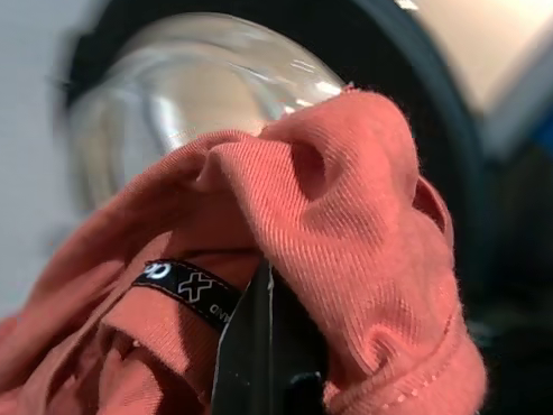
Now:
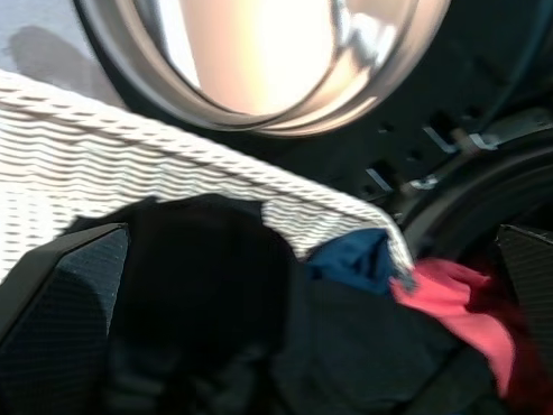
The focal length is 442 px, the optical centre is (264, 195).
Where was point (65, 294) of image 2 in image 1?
on the gripper
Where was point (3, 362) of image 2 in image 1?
on the gripper
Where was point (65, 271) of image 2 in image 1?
on the gripper
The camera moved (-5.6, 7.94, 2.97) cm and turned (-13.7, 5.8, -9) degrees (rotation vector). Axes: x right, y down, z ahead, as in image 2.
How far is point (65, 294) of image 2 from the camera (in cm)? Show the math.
Same point in image 1: it moves with the camera, so can't triangulate
Depth by eye ≈ 7.9 cm
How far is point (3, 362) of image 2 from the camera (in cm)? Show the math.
Same point in image 1: it moves with the camera, so can't triangulate
Depth by eye ≈ 6.3 cm
